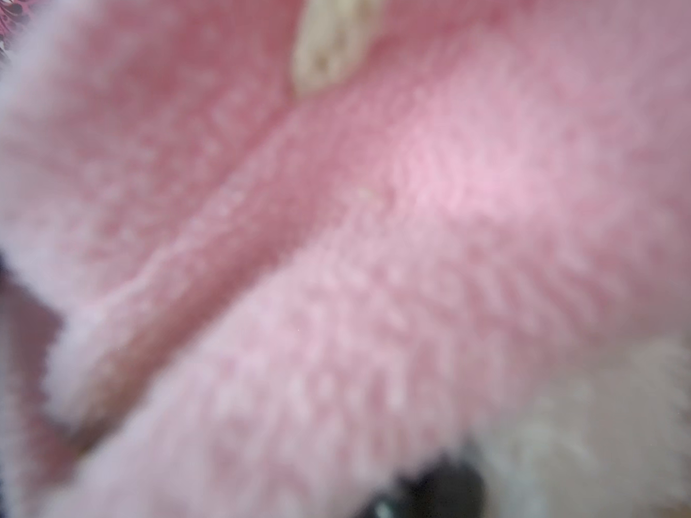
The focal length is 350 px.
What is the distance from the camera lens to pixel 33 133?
55 millimetres

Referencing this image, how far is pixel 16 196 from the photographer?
5.9 cm

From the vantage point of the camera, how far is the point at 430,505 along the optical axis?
0.240ft

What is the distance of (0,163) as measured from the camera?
5.7 centimetres

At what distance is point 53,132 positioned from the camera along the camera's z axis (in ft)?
0.181

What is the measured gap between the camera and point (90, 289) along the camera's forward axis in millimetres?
68

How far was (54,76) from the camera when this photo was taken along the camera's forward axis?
53 mm

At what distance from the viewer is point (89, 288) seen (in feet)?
0.222
